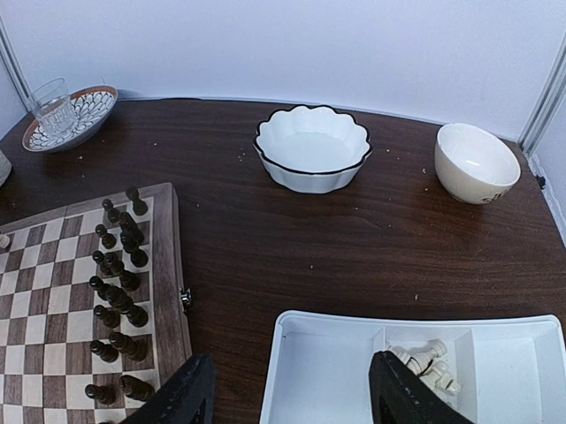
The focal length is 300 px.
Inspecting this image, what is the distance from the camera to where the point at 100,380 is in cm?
18.4

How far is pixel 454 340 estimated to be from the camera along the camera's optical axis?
219 mm

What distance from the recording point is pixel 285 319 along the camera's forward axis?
215mm

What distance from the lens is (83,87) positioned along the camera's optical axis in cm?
53.5

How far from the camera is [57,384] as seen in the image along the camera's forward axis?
0.570 ft

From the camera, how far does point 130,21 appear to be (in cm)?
41.9

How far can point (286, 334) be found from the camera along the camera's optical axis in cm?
23.8

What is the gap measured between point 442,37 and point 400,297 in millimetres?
393

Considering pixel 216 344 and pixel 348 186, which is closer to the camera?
pixel 216 344

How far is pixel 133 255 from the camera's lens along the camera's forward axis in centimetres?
25.1

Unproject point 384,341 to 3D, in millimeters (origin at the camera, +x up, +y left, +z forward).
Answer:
(-99, -73, 204)

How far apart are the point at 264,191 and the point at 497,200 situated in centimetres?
31.6

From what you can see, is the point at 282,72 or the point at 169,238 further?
the point at 282,72

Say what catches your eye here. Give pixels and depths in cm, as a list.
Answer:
- cream bowl (476, 161): 34.9 cm
- white tray (327, 371): 21.8 cm
- scalloped bowl (311, 146): 39.1 cm

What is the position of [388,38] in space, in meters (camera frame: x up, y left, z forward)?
(0.266, -0.157, 0.396)

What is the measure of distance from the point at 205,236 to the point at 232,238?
0.096 ft

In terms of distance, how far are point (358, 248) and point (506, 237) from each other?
0.657ft

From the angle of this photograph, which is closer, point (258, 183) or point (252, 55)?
point (258, 183)
